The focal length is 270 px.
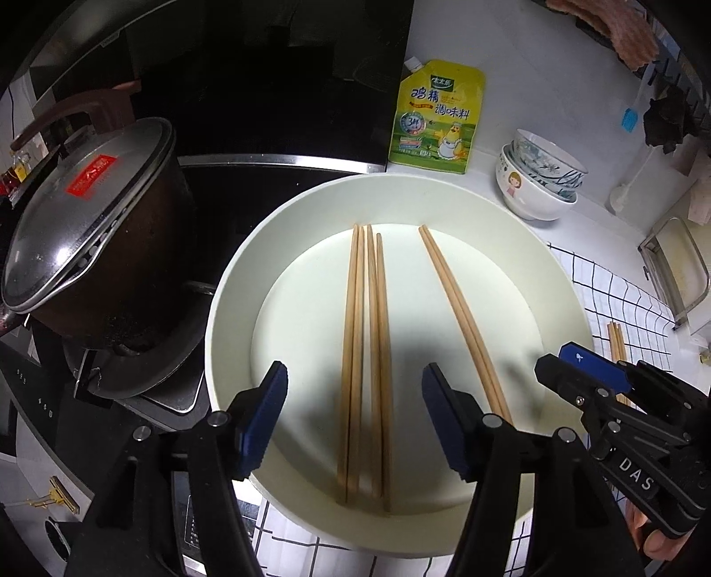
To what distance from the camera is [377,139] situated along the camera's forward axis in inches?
12.46

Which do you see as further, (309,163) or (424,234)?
(309,163)

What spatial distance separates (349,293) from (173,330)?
15.5 cm

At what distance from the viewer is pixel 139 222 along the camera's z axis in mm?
116

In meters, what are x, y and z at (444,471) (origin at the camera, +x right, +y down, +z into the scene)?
(0.065, 0.128, 0.162)

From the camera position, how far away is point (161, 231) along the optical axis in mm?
141

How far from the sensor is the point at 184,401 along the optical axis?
18.7cm

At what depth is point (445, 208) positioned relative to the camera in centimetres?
25.0

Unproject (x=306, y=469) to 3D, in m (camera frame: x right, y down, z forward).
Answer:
(-0.033, 0.118, 0.157)

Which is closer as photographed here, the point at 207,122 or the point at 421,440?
the point at 421,440

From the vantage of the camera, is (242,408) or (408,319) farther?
(408,319)

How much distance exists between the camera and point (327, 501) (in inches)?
5.54

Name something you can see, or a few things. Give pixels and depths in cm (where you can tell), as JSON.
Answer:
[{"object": "lidded pot", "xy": [93, 231]}, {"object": "plate", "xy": [564, 284], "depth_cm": 19.2}]

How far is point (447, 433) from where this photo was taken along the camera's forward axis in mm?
81

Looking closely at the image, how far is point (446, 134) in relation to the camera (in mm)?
331

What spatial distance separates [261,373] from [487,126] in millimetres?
447

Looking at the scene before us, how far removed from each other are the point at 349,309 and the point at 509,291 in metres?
0.163

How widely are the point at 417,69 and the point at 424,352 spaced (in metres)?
0.357
